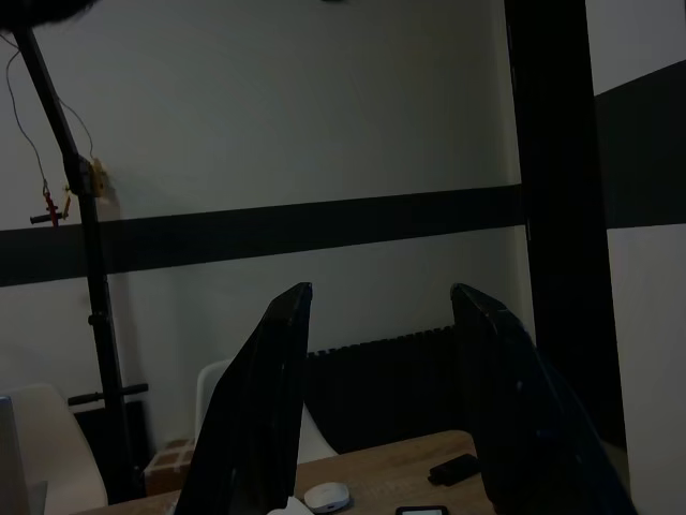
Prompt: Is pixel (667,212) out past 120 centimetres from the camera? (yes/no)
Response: No

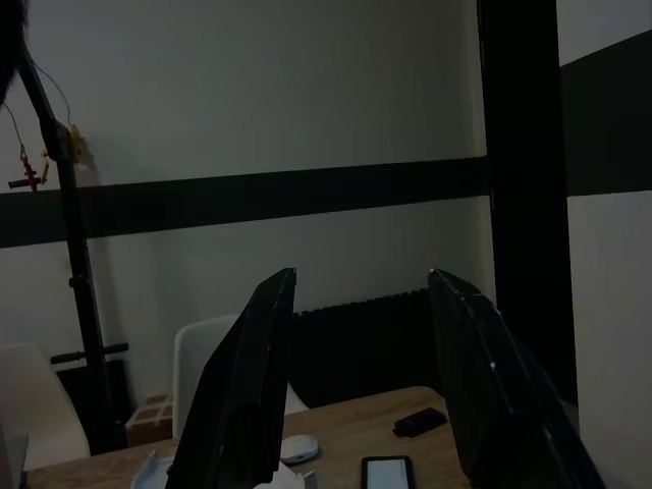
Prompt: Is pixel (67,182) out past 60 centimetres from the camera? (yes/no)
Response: Yes

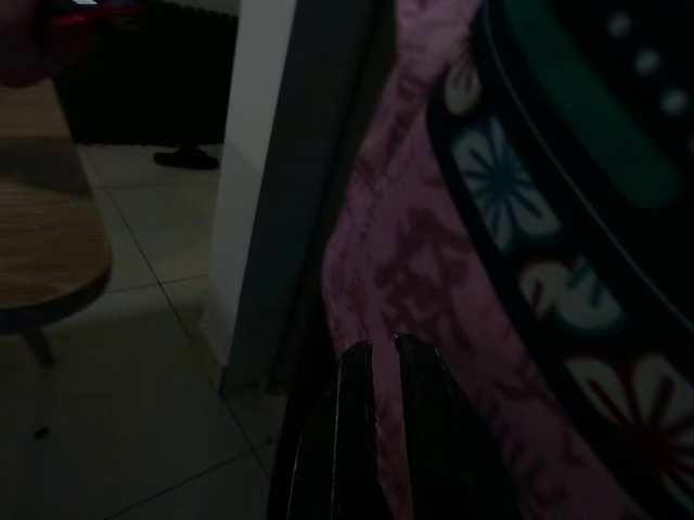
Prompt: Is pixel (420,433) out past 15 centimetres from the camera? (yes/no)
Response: No

